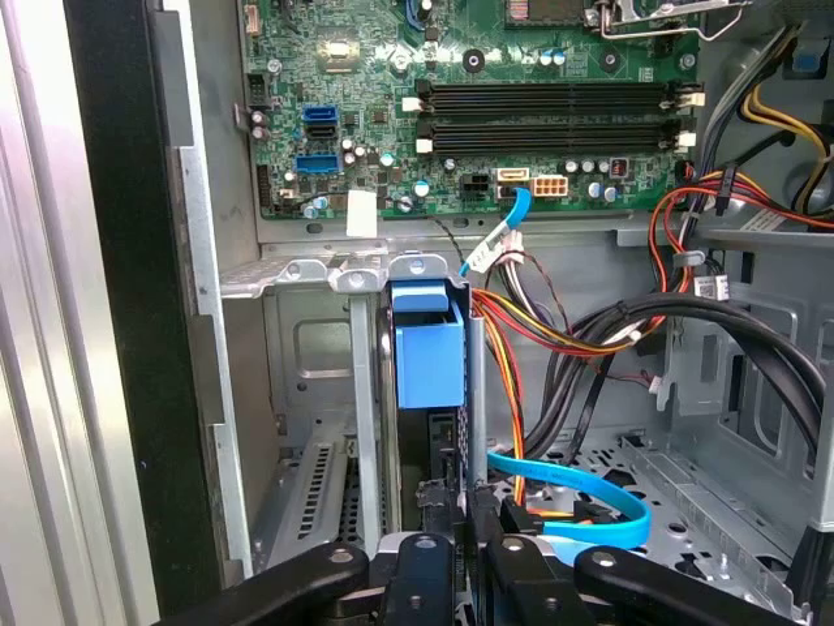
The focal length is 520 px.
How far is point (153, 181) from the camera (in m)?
0.130
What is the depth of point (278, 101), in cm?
27.6
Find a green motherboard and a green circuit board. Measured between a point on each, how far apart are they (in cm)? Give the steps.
Green motherboard: at (345, 61), depth: about 27.6 cm
Green circuit board: at (293, 68), depth: about 27.5 cm
Difference in the image plane: about 2.8 cm
Depth difference = 27.6 - 27.5 = 0.1 cm
Straight-line distance = sqrt(difference in the image plane^2 + depth difference^2) = sqrt(2.8^2 + 0.1^2) = 2.8 cm
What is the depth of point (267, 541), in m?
0.222
